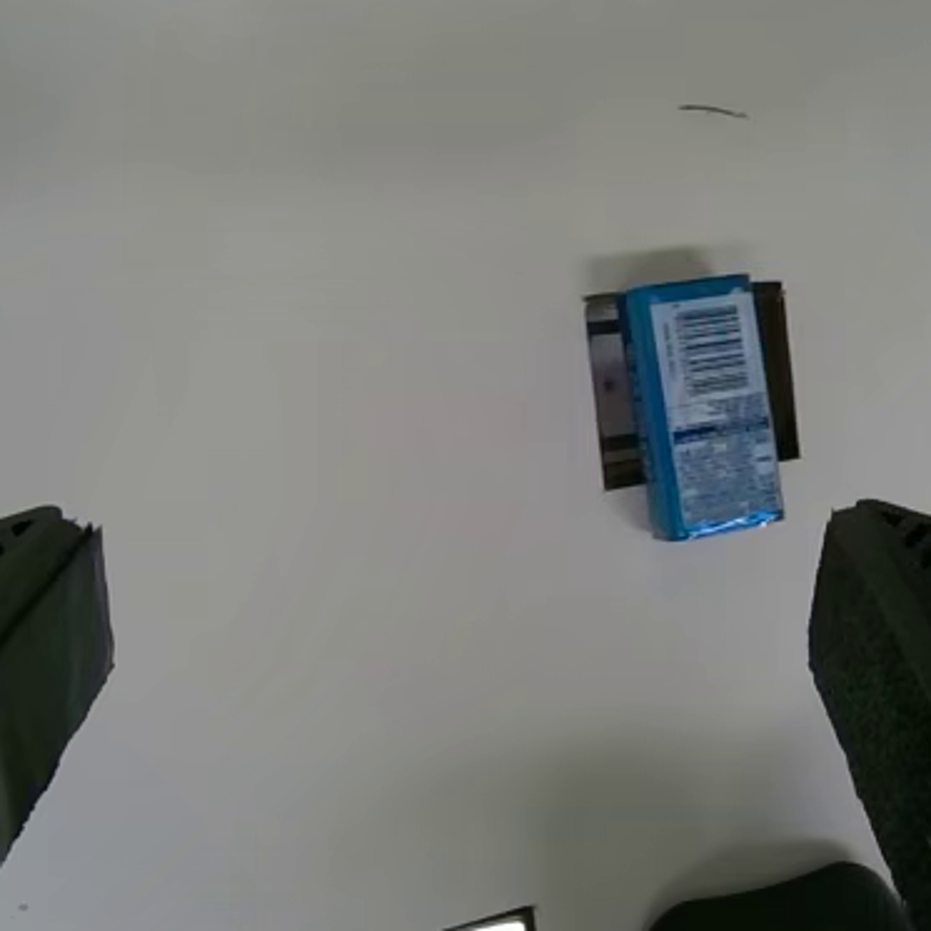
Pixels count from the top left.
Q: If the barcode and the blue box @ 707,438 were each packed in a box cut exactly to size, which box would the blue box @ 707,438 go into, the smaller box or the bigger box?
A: the bigger box
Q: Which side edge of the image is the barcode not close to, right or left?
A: left
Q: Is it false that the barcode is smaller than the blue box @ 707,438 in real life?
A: no
